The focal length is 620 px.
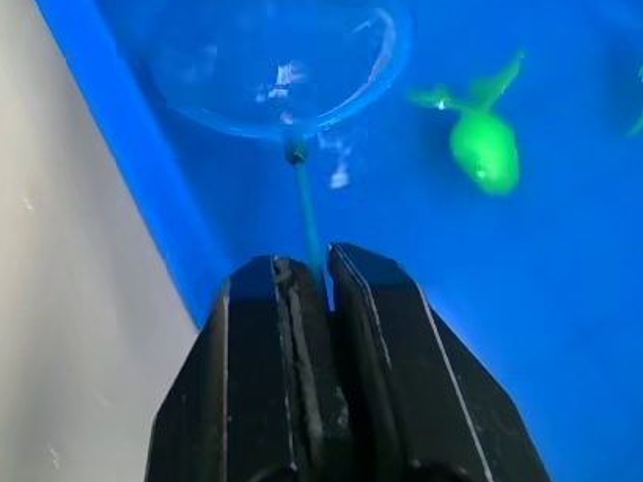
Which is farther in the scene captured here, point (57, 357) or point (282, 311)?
point (57, 357)

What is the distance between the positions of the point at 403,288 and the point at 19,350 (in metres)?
0.149

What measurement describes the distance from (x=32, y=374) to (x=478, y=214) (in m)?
0.140

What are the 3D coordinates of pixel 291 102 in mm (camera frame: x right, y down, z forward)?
(-9, -39, 173)

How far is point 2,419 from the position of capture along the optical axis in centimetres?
17.5

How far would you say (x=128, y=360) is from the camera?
7.19 inches

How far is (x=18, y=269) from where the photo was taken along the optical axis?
18.8 cm

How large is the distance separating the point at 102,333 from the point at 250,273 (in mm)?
122

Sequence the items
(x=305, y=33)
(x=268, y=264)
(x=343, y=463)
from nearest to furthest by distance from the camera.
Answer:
(x=343, y=463)
(x=268, y=264)
(x=305, y=33)

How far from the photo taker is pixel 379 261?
0.269 feet

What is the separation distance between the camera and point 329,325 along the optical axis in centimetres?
7.8

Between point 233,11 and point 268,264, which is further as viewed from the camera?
point 233,11

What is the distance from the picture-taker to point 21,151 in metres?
0.198

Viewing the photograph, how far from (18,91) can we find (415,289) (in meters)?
0.182

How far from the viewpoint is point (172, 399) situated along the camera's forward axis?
0.210 feet

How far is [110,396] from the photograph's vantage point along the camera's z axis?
17.9cm

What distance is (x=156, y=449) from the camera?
0.060 metres

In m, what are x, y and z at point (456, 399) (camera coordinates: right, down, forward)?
(0.013, 0.016, 0.063)

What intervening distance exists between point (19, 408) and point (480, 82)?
0.548 ft

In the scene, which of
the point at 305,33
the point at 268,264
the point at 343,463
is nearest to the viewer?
the point at 343,463

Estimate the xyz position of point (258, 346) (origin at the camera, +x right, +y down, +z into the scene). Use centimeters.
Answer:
(-0.7, 1.1, 6.6)

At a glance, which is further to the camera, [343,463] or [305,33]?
[305,33]
